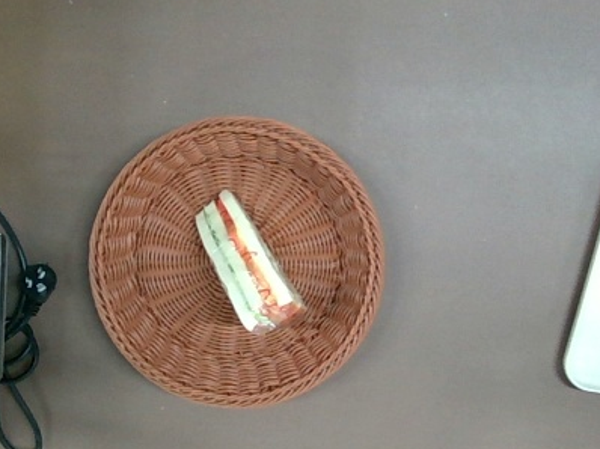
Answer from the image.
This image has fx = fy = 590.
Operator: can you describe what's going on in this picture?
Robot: a woven reddish-brown basket sits on a plain grayish surface, with a white, orange and green wrapped package inside it. there's a black cable with a plug over on the left. part of a white object with a rounded corner shows at the right edge.
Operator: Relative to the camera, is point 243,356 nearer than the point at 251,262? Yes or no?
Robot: No.
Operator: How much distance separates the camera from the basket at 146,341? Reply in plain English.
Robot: Maybe 59.2cm.
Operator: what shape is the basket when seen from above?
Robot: round, like a circle
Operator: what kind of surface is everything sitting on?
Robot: it's all on a plain, smooth grayish-brown surface.
